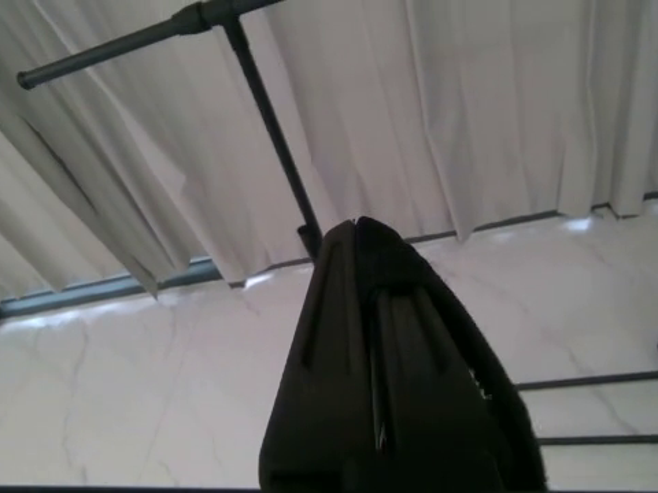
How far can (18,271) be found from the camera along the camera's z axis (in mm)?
2104

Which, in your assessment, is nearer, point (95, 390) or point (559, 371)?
point (559, 371)

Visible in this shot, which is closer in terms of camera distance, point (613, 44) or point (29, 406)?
point (613, 44)

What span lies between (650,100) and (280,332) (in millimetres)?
1368

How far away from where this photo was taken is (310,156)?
1.56 metres

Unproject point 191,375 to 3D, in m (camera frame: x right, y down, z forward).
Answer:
(-0.502, 0.474, 1.610)

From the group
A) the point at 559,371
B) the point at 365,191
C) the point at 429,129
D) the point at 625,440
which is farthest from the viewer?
the point at 365,191

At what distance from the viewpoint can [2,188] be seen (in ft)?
5.85

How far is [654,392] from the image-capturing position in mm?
1124

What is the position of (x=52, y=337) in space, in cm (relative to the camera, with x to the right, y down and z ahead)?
(-126.4, 41.8, 199.6)

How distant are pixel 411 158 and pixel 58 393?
1649 millimetres

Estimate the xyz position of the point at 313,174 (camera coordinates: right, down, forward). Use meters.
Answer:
(-0.056, -0.257, 1.595)

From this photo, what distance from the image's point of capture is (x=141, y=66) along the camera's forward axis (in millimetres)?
1347

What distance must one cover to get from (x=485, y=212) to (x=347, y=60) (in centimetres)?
76.6

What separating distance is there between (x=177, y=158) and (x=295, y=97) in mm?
466

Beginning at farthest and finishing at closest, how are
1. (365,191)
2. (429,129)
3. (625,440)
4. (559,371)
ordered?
(365,191) → (429,129) → (559,371) → (625,440)

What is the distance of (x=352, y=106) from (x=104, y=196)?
1000mm

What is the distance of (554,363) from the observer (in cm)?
126.0

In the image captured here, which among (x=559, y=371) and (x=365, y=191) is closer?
(x=559, y=371)

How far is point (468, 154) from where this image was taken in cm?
155.1

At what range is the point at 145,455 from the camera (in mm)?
1421

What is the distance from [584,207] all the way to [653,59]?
0.51 meters

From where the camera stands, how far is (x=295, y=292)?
5.748 ft
